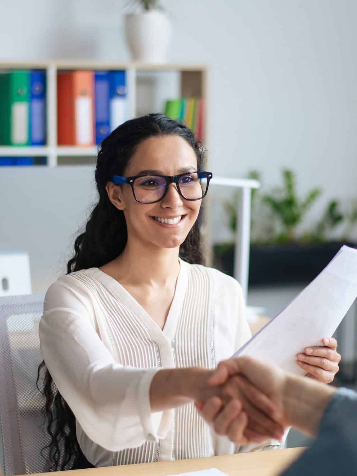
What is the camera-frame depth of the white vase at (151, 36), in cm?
424.6
